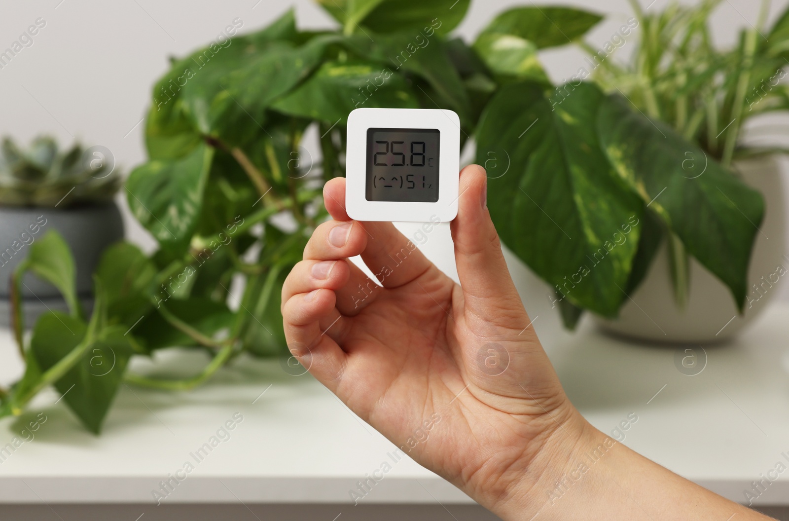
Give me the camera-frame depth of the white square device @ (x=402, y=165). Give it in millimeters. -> Approx. 333 millimeters.
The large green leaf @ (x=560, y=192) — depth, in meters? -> Approx. 0.427 meters.
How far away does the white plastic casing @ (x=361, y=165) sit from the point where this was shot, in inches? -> Approx. 13.1 inches.
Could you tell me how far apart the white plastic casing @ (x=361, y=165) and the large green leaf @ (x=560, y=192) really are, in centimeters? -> Approx. 13.5 centimeters.
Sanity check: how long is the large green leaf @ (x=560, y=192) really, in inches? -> Approx. 5.0 inches.
